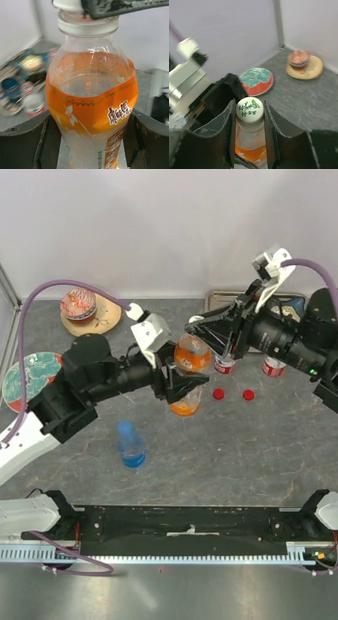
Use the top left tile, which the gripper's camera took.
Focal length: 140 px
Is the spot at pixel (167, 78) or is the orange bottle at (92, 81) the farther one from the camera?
the spot at pixel (167, 78)
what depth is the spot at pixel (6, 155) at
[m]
approx. 0.055 metres
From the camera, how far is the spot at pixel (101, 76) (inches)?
approx. 3.1 inches
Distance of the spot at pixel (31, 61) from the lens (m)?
approx. 0.683 metres
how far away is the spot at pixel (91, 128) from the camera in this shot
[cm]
approx. 8.0 centimetres
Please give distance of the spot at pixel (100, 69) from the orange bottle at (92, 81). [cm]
approx. 0.9 centimetres
